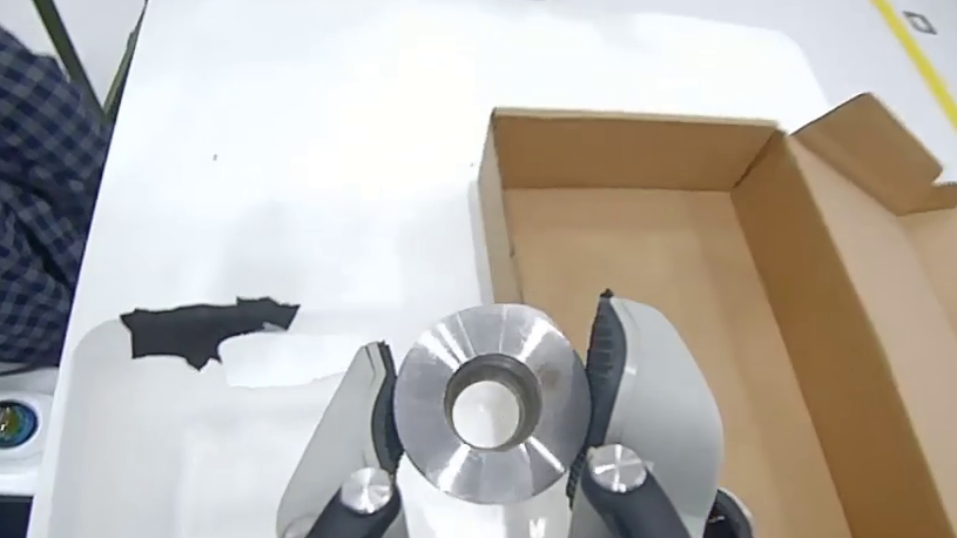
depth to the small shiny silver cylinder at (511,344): 11.4 centimetres.
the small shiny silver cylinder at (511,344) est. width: 3.8 centimetres.
